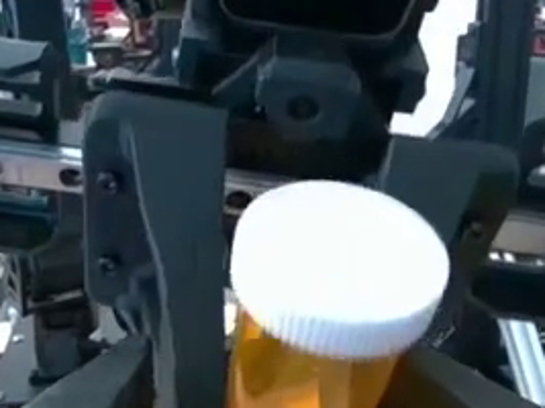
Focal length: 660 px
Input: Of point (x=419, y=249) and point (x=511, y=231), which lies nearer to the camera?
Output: point (x=419, y=249)
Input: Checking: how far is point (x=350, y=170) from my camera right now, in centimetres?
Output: 16.3 centimeters
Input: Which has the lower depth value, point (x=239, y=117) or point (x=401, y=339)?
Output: point (x=401, y=339)
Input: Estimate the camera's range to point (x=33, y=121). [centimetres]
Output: 16.0 centimeters
